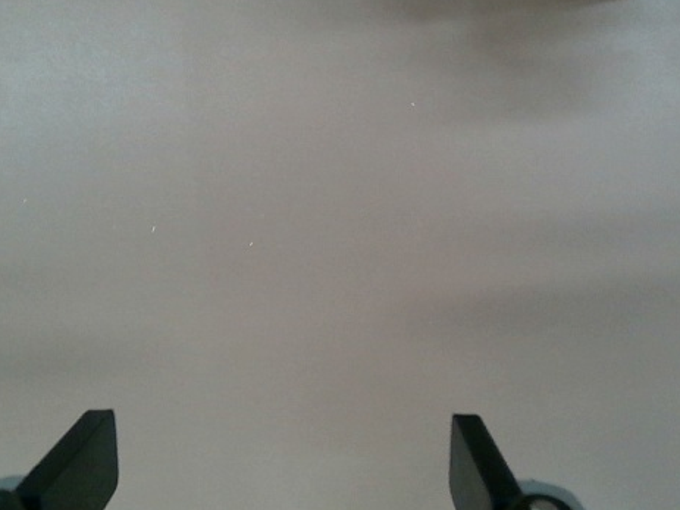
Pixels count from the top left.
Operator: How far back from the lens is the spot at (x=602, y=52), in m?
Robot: 0.532 metres.
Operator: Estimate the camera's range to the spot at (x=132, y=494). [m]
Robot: 0.626 metres.
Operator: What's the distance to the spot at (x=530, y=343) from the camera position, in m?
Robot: 0.595 metres.
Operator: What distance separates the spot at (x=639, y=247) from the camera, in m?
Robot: 0.575 metres.
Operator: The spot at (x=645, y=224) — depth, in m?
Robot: 0.570 metres.
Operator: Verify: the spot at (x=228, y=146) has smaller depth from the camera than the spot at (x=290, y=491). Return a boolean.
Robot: True
